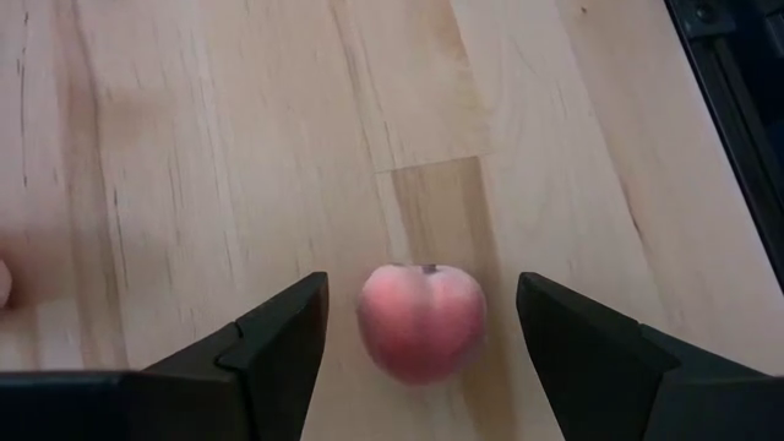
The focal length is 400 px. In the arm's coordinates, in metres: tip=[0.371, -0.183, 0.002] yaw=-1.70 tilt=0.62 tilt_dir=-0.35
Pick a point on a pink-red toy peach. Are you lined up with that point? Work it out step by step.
Pink-red toy peach: pixel (422, 321)
Where the gripper would land if lowered vertically: (431, 293)
Gap right in the image ≈ -0.005 m
Gap up in the image ≈ -0.008 m
Image right, in the arm's axes = (cos(yaw), sin(yaw)) = (cos(-1.70), sin(-1.70)) = (-0.129, -0.992)
Image up, in the arm's axes = (-sin(yaw), cos(yaw)) = (0.992, -0.129)
Move = gap right * image right + gap up * image up = -0.005 * (-0.129, -0.992) + (-0.008) * (0.992, -0.129) = (-0.007, 0.006) m
Goal = tip + move = (0.371, -0.183) + (-0.007, 0.006) = (0.364, -0.177) m
Length of the move = sqrt((-0.007)^2 + 0.006^2) = 0.009 m
Lined up (within 0.02 m)? 0.009 < 0.02, so yes
